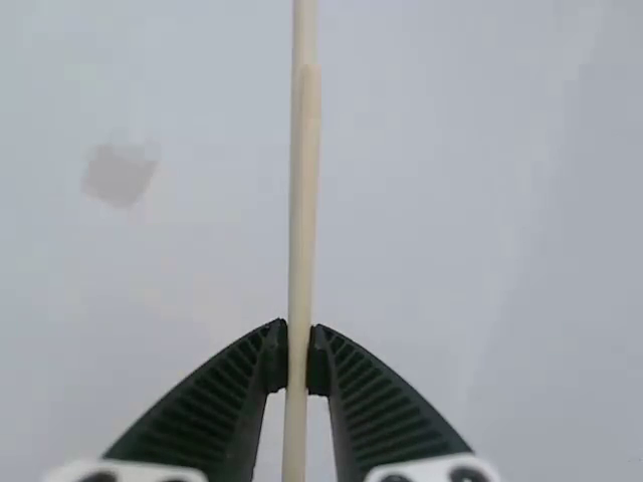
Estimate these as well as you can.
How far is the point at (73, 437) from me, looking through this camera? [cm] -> 46.0
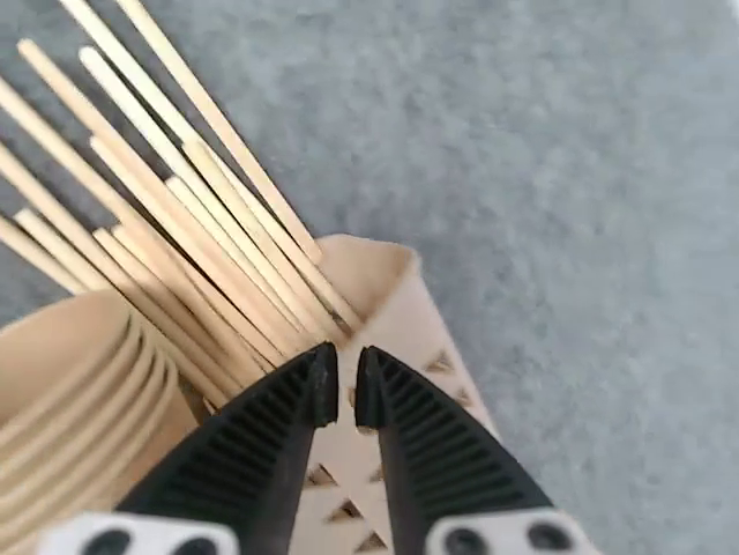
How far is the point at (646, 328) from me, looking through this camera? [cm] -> 32.0
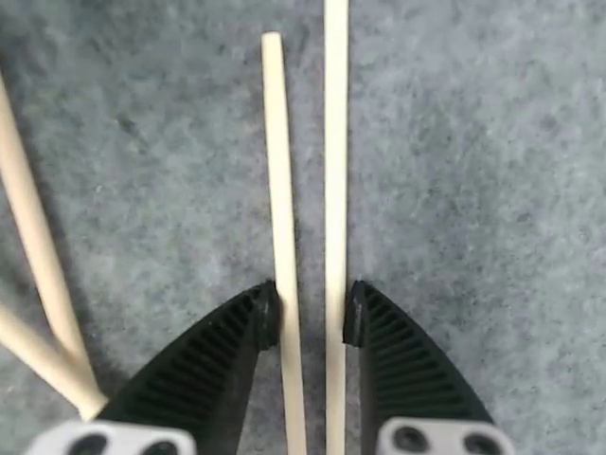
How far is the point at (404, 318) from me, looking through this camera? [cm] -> 10.5
